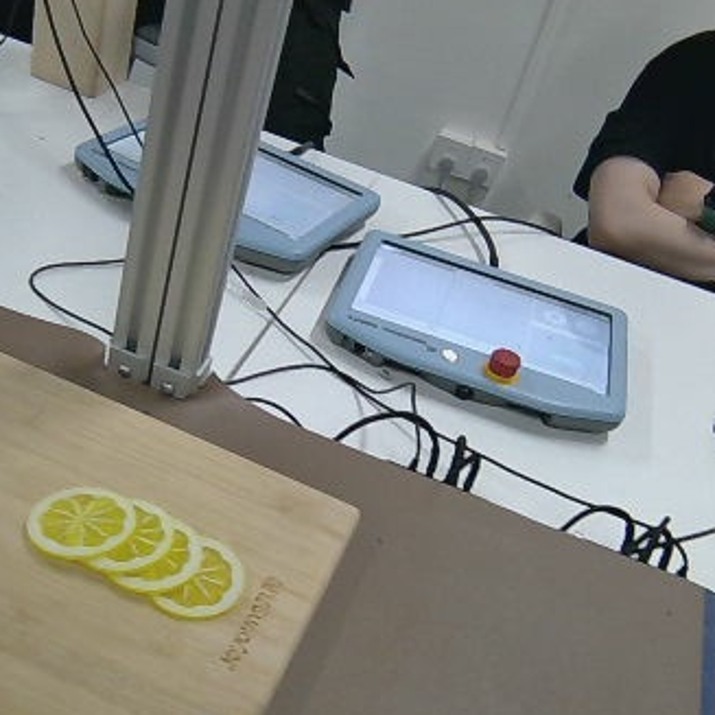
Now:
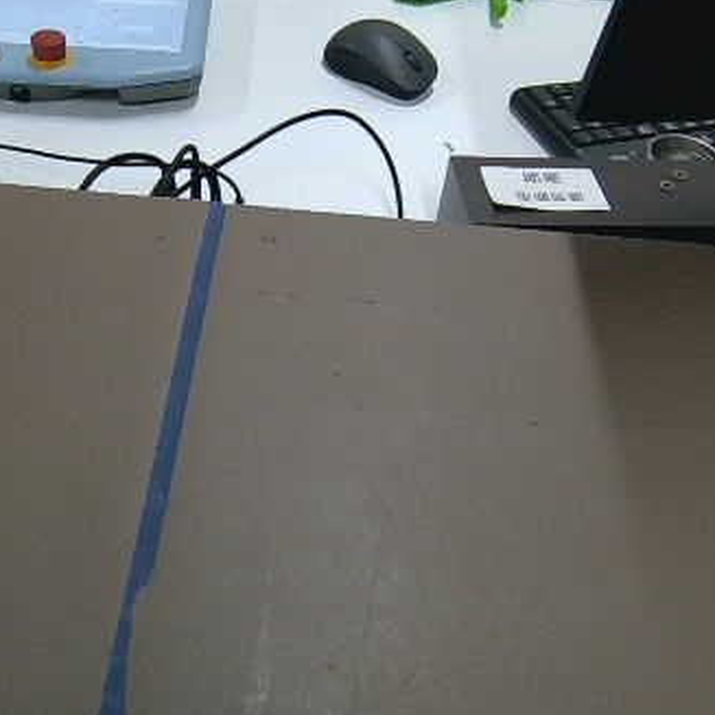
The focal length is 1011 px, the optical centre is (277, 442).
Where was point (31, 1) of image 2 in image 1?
[477, 309]
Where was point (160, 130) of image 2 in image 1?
[584, 462]
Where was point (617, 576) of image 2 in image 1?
out of view
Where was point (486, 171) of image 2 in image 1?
out of view
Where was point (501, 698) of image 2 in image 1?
out of view
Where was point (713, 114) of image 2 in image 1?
out of view
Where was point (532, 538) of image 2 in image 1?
out of view
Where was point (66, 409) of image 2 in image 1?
out of view
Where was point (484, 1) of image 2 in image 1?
out of view
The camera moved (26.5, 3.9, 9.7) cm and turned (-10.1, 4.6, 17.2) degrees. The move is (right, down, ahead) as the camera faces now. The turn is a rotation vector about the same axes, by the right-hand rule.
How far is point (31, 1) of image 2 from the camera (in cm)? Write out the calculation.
Match in image 1: (477, 309)
Lens distortion: small
With the camera's turn undone = (477, 309) rotated by (10.1, -4.6, -17.2) degrees = (325, 83)
Shift in x = 325 - 31 = 294 px
Pixels from centre = 325 - 277 = 48 px
Depth = (focal length * move right - pixels from centre * move ahead) / shift = (1011 * 26.5 - 48 * 9.7) / 294 = (26791.5 - 465.6) / 294 = 26325.9 / 294 = 89.5 cm
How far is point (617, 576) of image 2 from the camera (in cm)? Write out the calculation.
Match in image 1: out of view, so can't triangulate
Depth by eye ~ 43.1 cm
